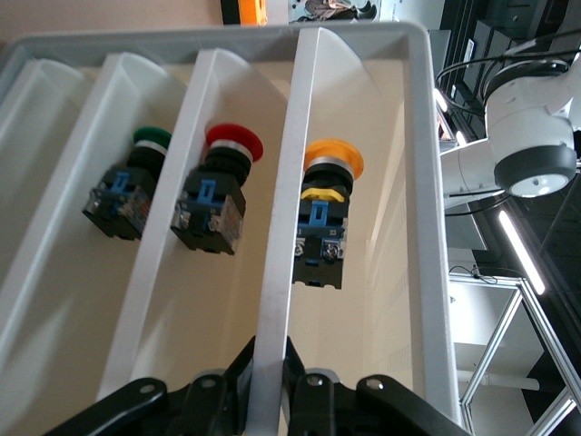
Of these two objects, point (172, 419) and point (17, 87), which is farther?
point (17, 87)

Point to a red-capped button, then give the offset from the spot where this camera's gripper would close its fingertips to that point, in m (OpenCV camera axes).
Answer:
(223, 185), offset (-0.029, -0.083, 0.035)

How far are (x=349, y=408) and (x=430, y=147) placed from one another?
125 millimetres

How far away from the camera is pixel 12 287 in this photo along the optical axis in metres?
0.172

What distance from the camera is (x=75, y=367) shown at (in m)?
0.205

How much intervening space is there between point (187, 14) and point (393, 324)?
507 mm

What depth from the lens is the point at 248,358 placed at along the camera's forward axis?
0.463 ft

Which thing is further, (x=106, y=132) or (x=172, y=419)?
(x=106, y=132)

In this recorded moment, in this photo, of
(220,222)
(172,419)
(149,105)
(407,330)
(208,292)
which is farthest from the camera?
(149,105)

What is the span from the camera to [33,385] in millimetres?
179

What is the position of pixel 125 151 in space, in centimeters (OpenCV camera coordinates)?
(-11.9, -5.0, 24.9)

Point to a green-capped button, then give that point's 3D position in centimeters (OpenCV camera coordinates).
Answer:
[132,182], at (-10.3, -2.5, 22.4)

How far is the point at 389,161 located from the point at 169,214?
175 mm

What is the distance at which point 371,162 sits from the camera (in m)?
0.282

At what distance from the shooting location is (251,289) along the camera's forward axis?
9.14 inches

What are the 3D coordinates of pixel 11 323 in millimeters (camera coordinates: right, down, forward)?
(-134, 48, 166)

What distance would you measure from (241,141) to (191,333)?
11.9cm

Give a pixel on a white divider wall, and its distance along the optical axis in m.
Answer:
(291, 201), 0.172 m

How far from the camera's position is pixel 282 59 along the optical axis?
0.758ft

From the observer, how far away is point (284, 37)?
22.1 cm
